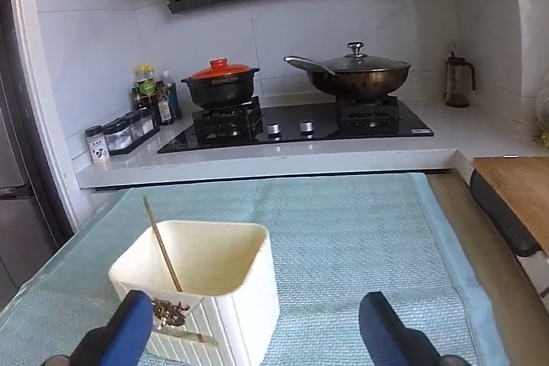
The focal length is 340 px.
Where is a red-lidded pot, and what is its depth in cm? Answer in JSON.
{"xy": [220, 85], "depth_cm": 98.2}
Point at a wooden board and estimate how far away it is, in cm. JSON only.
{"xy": [543, 181], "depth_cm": 45.0}
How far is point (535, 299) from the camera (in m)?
0.343
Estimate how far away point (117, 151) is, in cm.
101.5
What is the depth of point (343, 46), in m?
1.152
